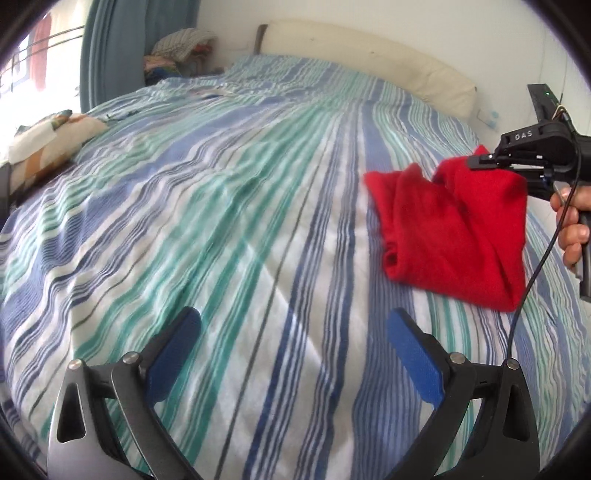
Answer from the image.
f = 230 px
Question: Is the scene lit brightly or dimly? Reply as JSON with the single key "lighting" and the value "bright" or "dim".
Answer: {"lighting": "bright"}

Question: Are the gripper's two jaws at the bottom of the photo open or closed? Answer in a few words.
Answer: Open, spread apart

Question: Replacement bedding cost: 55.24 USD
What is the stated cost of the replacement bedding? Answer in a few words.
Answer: 55.24 USD

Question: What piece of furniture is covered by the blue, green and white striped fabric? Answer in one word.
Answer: Bed

Question: Tell me which of the surface at (x=172, y=398) and the red garment at pixel (x=458, y=229) is more distant from the lens.
Answer: The red garment at pixel (x=458, y=229)

Question: Tell me how much more distant the surface at (x=438, y=84) is than the striped bedspread at pixel (x=229, y=207). Report lengths in cm.
Answer: About 80.8 centimetres

